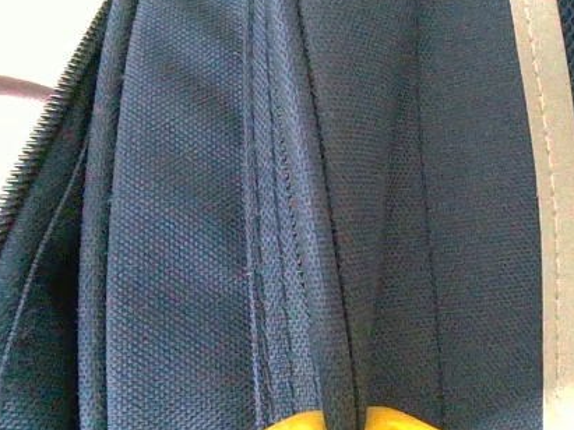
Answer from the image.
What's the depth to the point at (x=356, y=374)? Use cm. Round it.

Approximately 8 cm.

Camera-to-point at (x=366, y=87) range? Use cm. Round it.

Approximately 10 cm.

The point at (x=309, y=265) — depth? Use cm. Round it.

Approximately 8 cm.

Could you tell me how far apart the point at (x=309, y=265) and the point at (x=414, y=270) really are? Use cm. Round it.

Approximately 3 cm.

